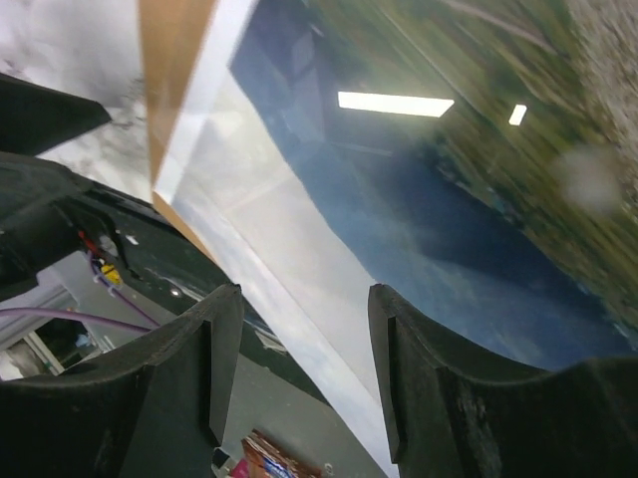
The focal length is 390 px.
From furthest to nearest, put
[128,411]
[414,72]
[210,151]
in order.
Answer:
[210,151] → [414,72] → [128,411]

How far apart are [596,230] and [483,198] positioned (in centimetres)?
3.5

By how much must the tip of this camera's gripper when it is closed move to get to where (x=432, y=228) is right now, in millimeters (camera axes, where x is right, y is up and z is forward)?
(50, 25, 7)

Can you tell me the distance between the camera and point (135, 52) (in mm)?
224

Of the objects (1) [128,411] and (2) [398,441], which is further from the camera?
(2) [398,441]

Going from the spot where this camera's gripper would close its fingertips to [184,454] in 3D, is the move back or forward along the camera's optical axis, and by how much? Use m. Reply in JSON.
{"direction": "back", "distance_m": 0.064}

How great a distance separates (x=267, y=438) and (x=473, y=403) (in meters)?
0.489

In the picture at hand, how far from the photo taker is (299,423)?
1.277 ft

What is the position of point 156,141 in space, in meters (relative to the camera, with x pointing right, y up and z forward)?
(-0.108, 0.065, 0.253)

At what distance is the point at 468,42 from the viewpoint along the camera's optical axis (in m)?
0.114

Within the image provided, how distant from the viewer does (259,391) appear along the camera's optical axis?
407 millimetres

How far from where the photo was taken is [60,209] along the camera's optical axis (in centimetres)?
44.0

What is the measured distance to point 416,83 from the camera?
13.0 centimetres

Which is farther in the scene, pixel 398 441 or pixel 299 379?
pixel 299 379

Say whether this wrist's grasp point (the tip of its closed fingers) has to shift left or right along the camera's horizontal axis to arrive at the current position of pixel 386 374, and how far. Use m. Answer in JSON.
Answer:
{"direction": "right", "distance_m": 0.025}

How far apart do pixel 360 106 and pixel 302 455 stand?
41.5 cm

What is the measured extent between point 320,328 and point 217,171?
0.369 feet

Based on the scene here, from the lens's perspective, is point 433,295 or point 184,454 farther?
point 433,295

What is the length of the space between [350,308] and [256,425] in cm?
34.2

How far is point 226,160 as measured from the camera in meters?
0.214

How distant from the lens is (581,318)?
0.451 ft

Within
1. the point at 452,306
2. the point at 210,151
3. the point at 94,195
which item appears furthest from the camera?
the point at 94,195

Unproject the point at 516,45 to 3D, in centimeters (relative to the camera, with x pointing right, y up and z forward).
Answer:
(5.4, 5.4, 10.8)

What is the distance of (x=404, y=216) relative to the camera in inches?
6.36

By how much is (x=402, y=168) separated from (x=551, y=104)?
54 millimetres

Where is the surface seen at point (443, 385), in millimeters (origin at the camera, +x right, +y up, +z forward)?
(19, -23, 62)

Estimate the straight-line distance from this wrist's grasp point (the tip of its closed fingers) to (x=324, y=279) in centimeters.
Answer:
6.7
